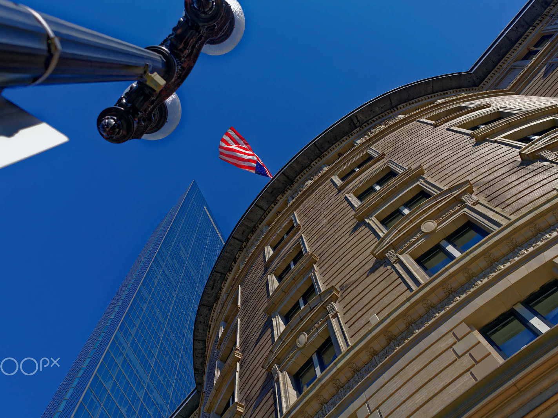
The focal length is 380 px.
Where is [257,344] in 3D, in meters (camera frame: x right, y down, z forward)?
(-0.99, 6.16, 17.37)

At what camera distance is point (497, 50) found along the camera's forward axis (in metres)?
34.6

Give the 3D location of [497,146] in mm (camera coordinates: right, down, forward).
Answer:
(9176, -2640, 16211)

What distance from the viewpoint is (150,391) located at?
73067 mm

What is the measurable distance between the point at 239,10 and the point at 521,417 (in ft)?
51.8

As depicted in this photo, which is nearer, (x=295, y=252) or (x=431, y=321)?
(x=431, y=321)

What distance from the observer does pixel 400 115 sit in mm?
29415

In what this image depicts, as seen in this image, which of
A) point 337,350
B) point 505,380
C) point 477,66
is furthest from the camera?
point 477,66

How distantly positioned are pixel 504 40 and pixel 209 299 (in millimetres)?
34401

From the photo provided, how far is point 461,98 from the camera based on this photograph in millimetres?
27569

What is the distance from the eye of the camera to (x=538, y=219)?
33.6 feet

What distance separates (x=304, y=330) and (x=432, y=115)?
708 inches

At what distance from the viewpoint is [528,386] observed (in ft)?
23.9

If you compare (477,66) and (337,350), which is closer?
(337,350)

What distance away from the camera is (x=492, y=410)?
24.4 ft

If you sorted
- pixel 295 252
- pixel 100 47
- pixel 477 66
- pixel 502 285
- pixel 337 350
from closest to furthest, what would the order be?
pixel 100 47
pixel 502 285
pixel 337 350
pixel 295 252
pixel 477 66

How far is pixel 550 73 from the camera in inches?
1106

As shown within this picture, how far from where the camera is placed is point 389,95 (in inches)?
1203

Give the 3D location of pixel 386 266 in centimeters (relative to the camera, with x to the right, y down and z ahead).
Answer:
(371, 201, 1331)

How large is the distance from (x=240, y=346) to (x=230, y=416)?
3.91 metres

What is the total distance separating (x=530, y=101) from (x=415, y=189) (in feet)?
40.0

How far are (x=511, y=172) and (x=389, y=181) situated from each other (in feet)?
20.7

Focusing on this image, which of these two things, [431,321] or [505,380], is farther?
[431,321]
